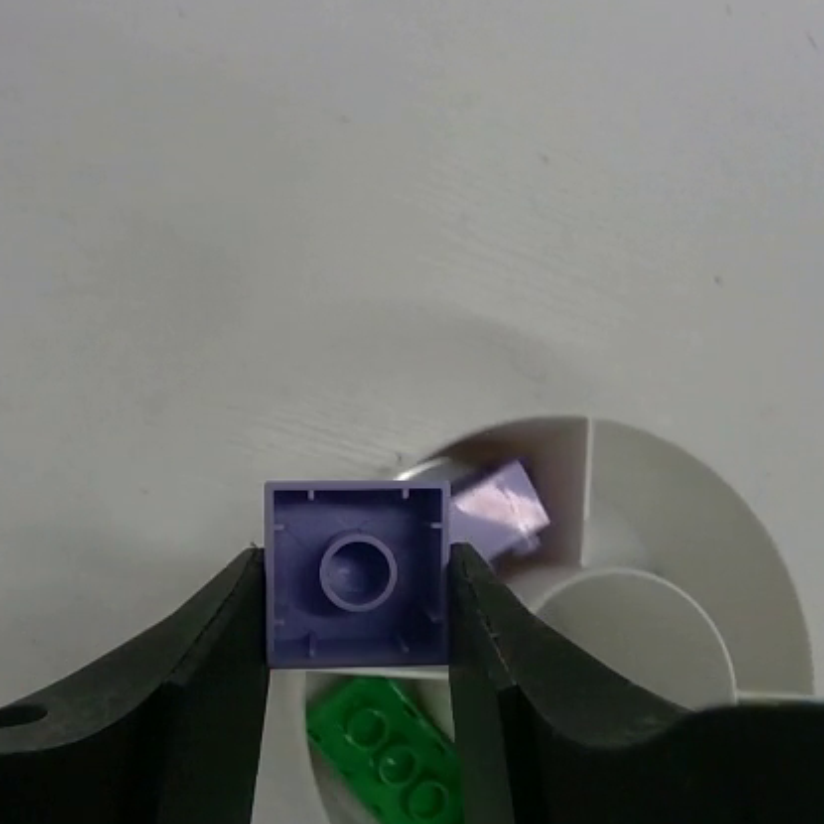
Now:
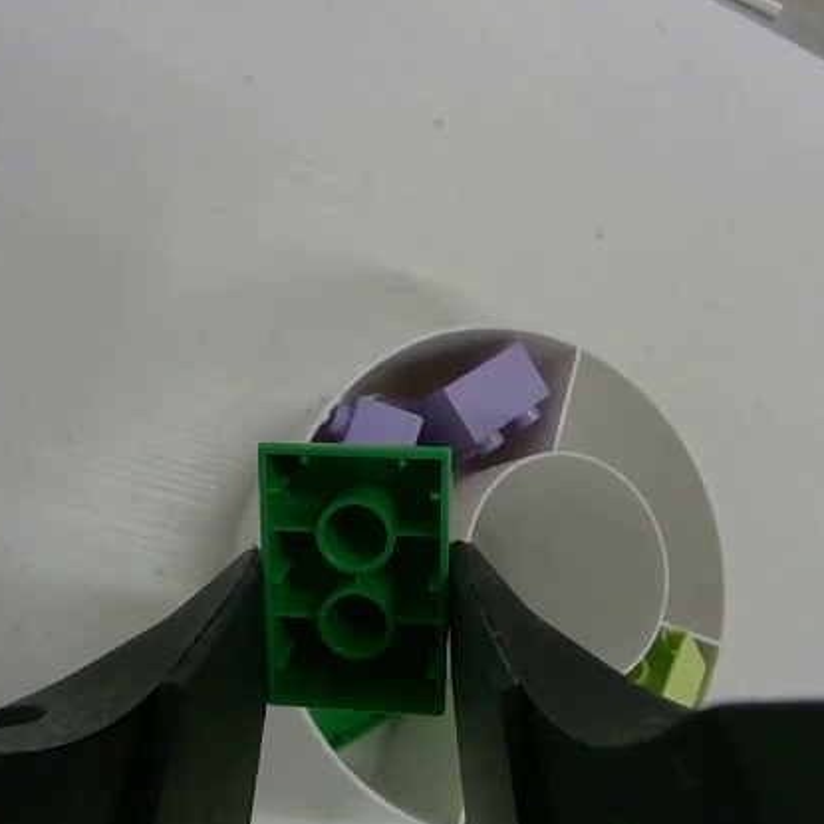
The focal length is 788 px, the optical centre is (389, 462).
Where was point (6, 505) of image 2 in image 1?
[80, 552]
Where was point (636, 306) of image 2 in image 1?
[755, 361]
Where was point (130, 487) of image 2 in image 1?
[198, 540]
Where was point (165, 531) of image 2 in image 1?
hidden
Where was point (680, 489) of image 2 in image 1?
[771, 599]
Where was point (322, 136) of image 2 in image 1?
[417, 178]
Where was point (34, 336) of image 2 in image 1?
[116, 386]
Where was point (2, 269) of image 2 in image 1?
[90, 319]
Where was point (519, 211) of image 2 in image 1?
[627, 256]
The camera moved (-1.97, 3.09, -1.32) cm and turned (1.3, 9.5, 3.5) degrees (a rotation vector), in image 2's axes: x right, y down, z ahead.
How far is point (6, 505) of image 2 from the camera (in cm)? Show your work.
Same point in image 1: (80, 552)
Lens distortion: small
With the camera's turn undone = (80, 552) rotated by (-1.3, -9.5, -3.5) degrees = (-77, 603)
Shift in y = 603 − 505 = 98 px
Pixels from centre = 603 − 462 = 141 px
Depth = (focal length × move down − pixels from centre × move ahead) / shift = (788 × 3.09 − 141 × (-1.32)) / 98 = (2434.92 − (-186.12)) / 98 = 2621.04 / 98 = 26.7 cm
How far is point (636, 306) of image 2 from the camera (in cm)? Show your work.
Same point in image 1: (755, 361)
Lens distortion: small
With the camera's turn undone = (755, 361) rotated by (-1.3, -9.5, -3.5) degrees = (600, 368)
Shift in y = 368 − 306 = 62 px
Pixels from centre = 368 − 462 = -94 px
Depth = (focal length × move down − pixels from centre × move ahead) / shift = (788 × 3.09 − (-94) × (-1.32)) / 62 = (2434.92 − 124.08) / 62 = 2310.84 / 62 = 37.3 cm
